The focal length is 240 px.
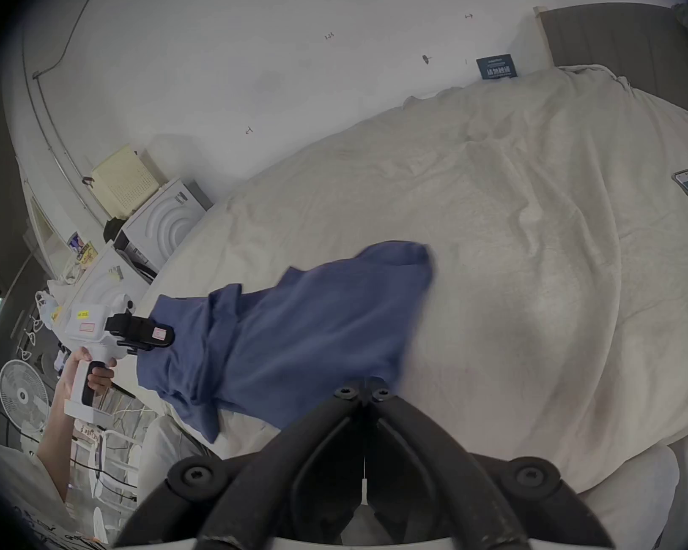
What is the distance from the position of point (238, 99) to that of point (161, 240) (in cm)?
89.2

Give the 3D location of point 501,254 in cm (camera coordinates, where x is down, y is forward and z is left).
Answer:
(-1.8, 18.1, -13.8)

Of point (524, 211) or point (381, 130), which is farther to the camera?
point (381, 130)

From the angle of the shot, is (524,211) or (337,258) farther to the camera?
(337,258)

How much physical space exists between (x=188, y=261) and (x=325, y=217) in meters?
0.593

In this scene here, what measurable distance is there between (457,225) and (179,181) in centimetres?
170.7

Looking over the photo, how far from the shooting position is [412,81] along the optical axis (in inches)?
31.85

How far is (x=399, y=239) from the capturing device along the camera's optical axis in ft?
0.864

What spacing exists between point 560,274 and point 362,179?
1.153 feet

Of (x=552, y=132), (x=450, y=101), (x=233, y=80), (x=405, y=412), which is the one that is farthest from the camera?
(x=233, y=80)

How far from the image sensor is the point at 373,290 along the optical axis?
0.647 ft

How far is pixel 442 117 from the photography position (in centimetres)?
46.7

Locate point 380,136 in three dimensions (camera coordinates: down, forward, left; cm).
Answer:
(-36.7, 56.1, -9.2)

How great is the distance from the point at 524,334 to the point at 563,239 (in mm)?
100

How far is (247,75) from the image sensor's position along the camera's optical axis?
2.903 feet

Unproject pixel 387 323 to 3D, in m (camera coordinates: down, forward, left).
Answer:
(0.036, 0.175, -0.032)

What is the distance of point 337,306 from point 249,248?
1.088 ft

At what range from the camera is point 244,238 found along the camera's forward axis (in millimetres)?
521

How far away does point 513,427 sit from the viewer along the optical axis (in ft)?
0.334

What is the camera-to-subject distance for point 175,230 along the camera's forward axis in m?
1.231

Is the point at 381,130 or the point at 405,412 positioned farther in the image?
the point at 381,130

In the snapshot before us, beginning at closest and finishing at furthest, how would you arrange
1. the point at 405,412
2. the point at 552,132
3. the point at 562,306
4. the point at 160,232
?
the point at 405,412 < the point at 562,306 < the point at 552,132 < the point at 160,232

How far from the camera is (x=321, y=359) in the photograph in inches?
6.60
